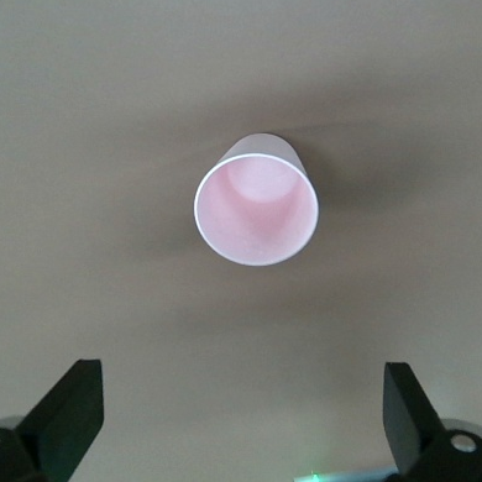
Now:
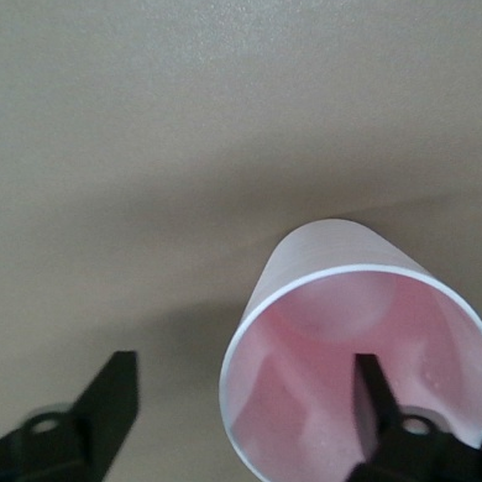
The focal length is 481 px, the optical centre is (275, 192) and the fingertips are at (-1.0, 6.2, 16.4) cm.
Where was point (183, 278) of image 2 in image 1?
[179, 162]
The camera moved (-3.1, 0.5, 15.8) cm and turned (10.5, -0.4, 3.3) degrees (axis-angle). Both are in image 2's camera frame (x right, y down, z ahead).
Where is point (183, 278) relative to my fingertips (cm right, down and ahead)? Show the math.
In image 1: (179, 162)
Lens distortion: small, but the point shifts too little to triangulate reliably
Estimated depth ≈ 21.0 cm
Right of the camera = (x - centre x) × depth / focal length = (183 - 275) × 21.0 / 481 = -4.0 cm
Down from the camera = (y - centre y) × depth / focal length = (278 - 192) × 21.0 / 481 = 3.8 cm
Offset = (right, down, depth) - fingertips = (-4.0, 3.8, 21.0) - (-1.0, 6.2, 16.4) = (-3.0, -2.4, 4.6) cm
Between the fingers? no
